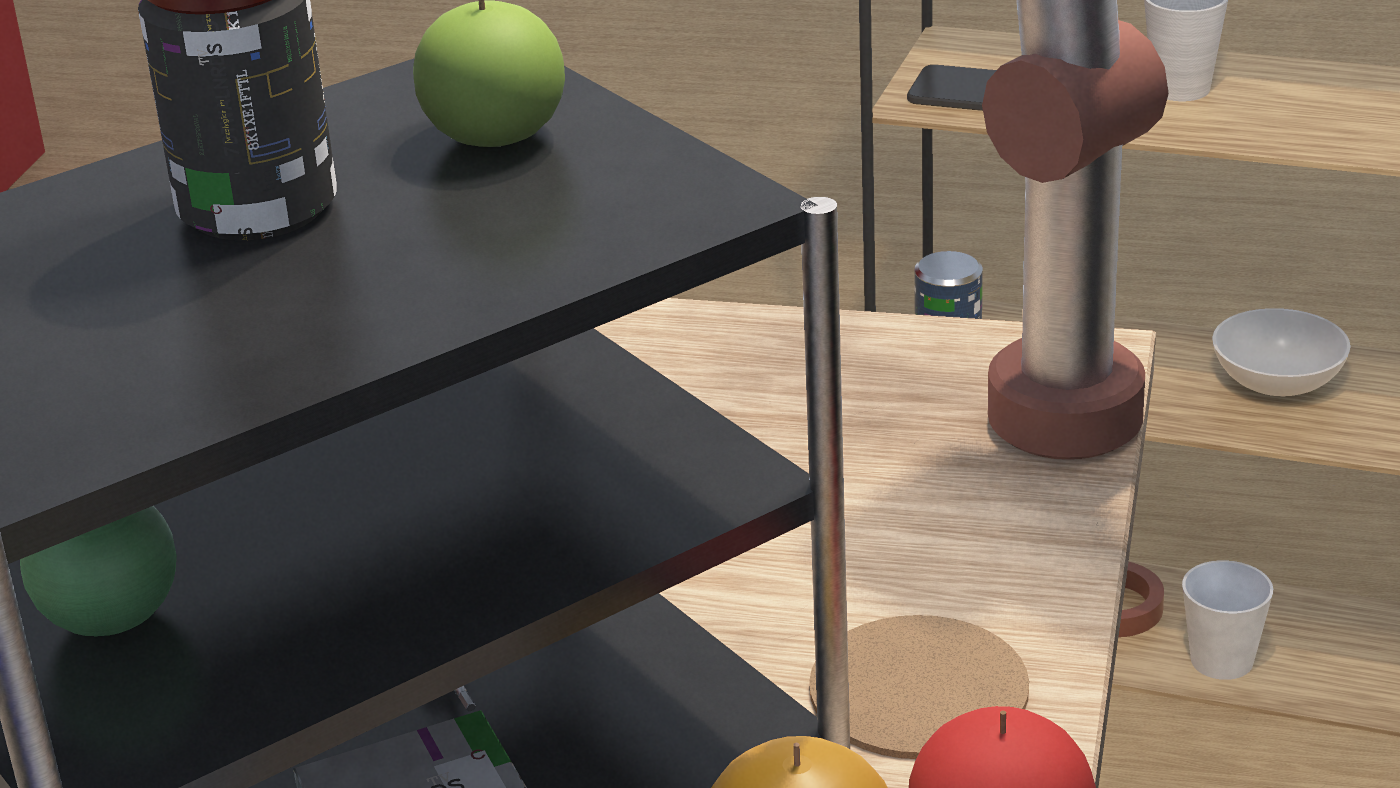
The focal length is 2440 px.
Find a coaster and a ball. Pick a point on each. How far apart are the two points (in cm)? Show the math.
Coaster: pixel (923, 679), depth ≈ 113.0 cm
Ball: pixel (104, 575), depth ≈ 92.0 cm
Gap across the image ≈ 33.4 cm
Depth gap = 113.0 - 92.0 = 21.0 cm
Straight-line distance = sqrt(gap across the image^2 + depth gap^2) = sqrt(33.4^2 + 21.0^2) = 39.5 cm
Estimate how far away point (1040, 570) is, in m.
1.205
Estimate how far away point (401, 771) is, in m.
1.035
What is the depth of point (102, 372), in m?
0.868
